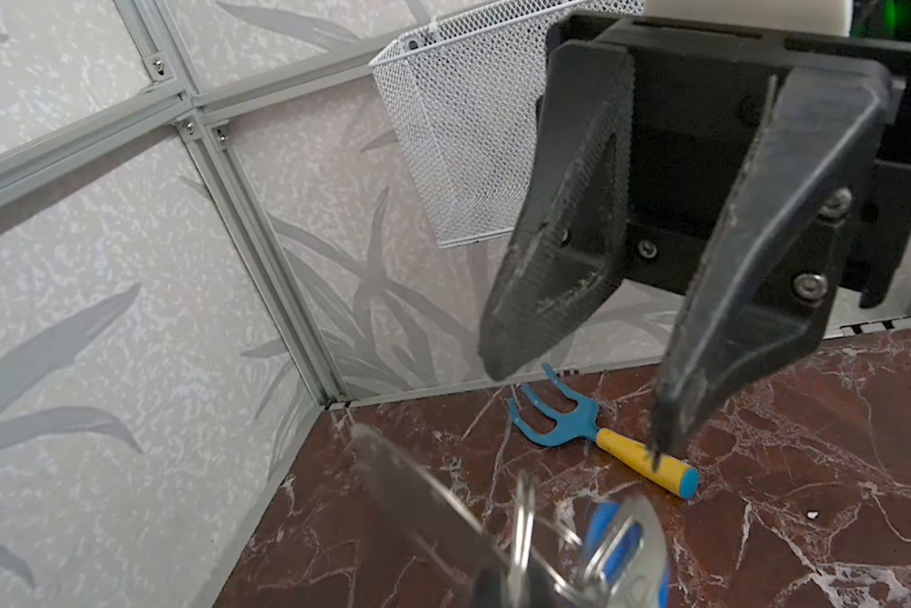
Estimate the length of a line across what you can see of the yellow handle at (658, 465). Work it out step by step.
Physical size: about 10.2 cm
Edge pixels: (598, 430), (697, 488)
Size in the image = sqrt((697 - 598)^2 + (488 - 430)^2) = 115 px
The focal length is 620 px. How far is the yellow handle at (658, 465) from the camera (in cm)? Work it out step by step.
Distance = focal length * physical size / size in the image = 620 * 10.2 / 115 = 55.0 cm
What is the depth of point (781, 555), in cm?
45.6
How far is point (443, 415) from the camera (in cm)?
70.7
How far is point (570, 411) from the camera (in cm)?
64.3
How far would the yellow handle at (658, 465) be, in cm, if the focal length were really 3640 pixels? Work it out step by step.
Distance = focal length * physical size / size in the image = 3640 * 10.2 / 115 = 322.9 cm
